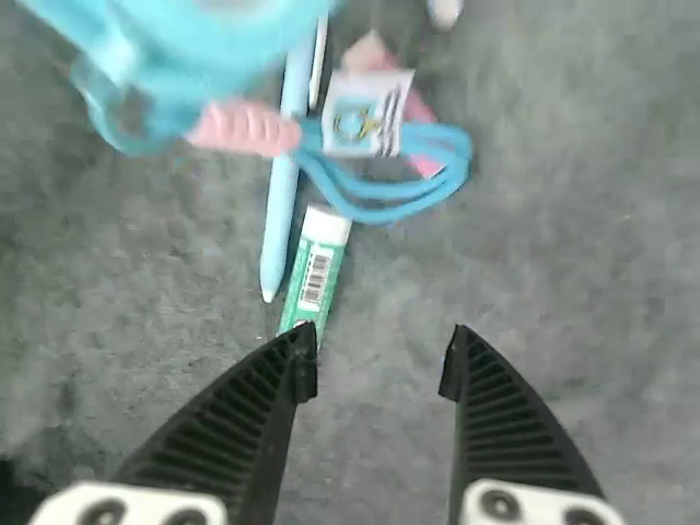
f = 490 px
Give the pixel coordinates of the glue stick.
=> (311, 273)
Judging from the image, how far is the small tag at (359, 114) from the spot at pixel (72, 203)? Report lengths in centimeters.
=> 13.1
